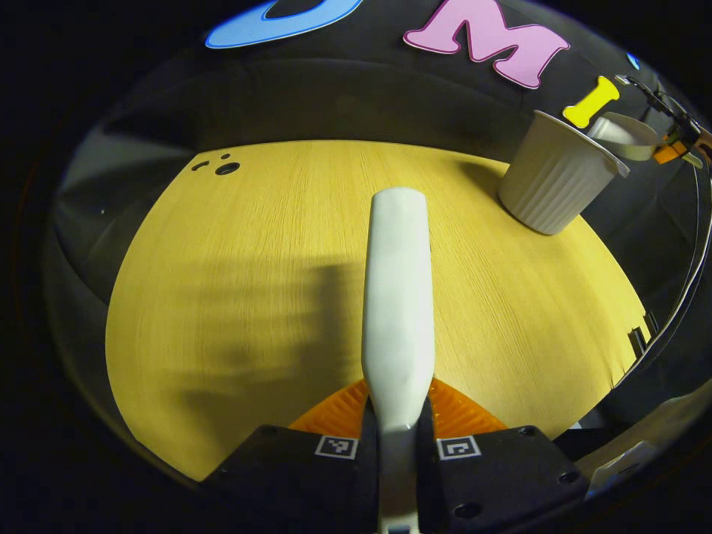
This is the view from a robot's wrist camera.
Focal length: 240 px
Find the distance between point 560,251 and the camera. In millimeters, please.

About 338 millimeters from the camera.

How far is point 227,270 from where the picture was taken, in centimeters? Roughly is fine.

Around 25 centimeters.

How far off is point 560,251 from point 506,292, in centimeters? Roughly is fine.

~23 centimeters

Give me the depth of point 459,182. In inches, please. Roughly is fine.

It's roughly 17 inches from the lens.

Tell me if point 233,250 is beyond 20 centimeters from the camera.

Yep.

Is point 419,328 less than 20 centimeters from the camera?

Yep.

